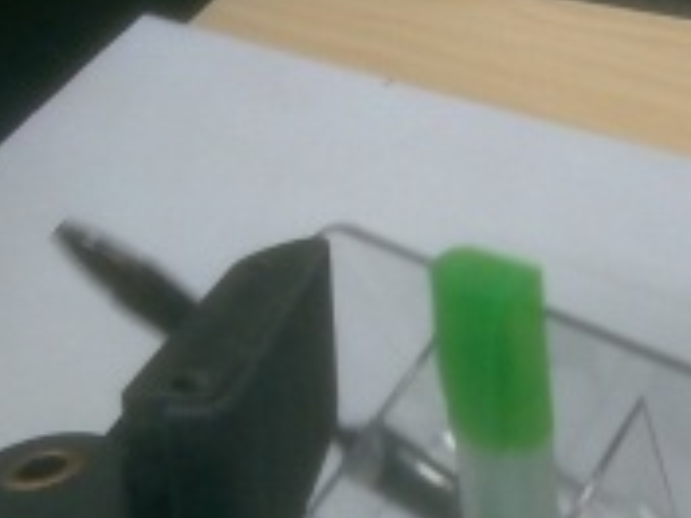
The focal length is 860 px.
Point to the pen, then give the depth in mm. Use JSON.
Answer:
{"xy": [131, 276], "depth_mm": 389}

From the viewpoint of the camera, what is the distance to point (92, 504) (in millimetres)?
65

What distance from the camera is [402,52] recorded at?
456 mm

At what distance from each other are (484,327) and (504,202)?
0.578 feet

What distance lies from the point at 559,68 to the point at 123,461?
369 mm

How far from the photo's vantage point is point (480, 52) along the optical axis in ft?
1.415

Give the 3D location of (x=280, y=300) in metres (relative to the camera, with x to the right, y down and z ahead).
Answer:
(-0.006, 0.004, 0.085)

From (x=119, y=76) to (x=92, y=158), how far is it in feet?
0.212

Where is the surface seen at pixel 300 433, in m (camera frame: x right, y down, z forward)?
(-0.004, 0.017, 0.086)

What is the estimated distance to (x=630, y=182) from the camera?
315 millimetres

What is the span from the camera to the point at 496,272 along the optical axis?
0.166m

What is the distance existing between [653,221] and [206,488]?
261 millimetres

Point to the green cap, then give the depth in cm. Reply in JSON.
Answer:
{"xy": [492, 347], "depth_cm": 16.6}

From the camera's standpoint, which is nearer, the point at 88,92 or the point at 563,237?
the point at 563,237

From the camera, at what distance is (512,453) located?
0.180 meters

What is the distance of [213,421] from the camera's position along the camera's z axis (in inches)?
2.72

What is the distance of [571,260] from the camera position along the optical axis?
0.303 meters

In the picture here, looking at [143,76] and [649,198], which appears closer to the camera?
[649,198]

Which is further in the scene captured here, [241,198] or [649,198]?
[241,198]
